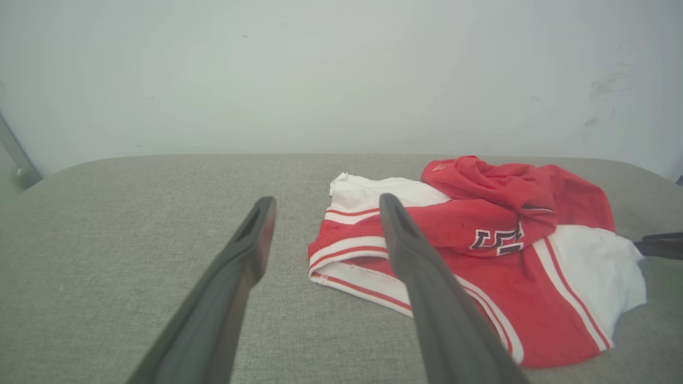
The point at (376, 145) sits 0.632 m from the camera.
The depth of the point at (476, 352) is 0.051 m.
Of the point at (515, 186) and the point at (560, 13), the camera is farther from the point at (560, 13).
